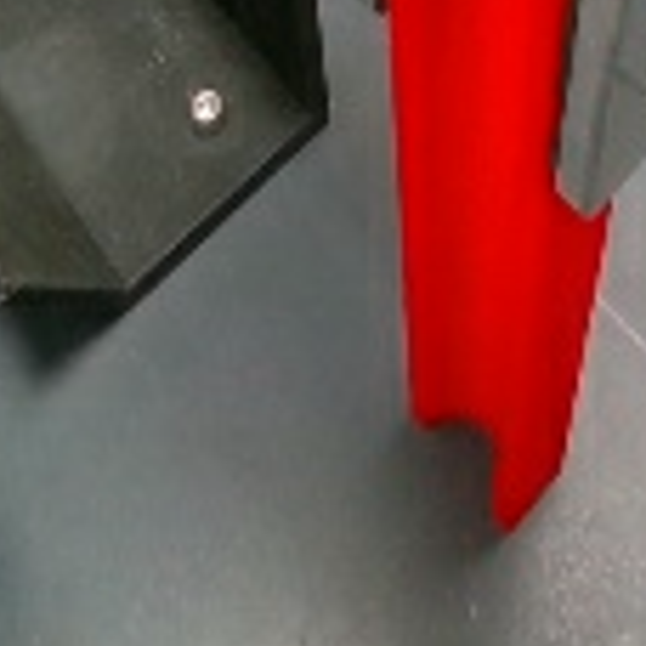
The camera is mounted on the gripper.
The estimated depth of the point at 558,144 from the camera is 14.6 centimetres.
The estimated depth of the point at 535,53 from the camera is 13.7 centimetres.
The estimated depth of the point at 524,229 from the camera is 16.2 centimetres.
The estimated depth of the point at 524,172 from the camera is 15.4 centimetres.
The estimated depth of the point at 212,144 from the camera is 28.5 centimetres.
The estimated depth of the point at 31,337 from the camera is 27.3 centimetres.
